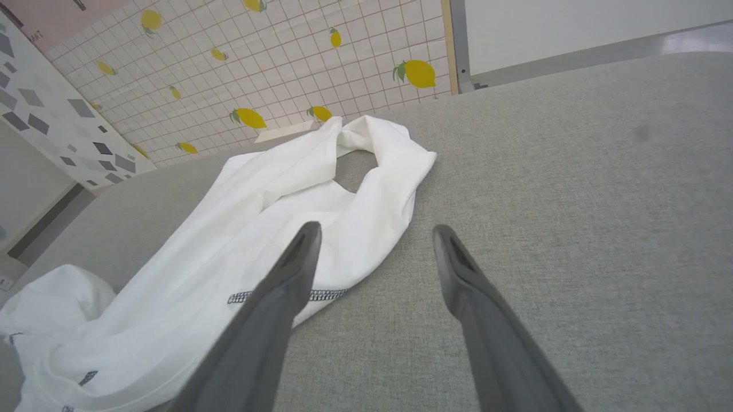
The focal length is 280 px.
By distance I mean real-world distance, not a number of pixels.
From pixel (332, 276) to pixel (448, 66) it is 0.777 m.
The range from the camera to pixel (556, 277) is 0.187 m.
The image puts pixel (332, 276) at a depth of 0.206 m.
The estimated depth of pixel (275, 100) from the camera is 0.928 m.
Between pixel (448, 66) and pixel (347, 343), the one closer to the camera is pixel (347, 343).
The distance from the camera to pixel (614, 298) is 0.168 m.
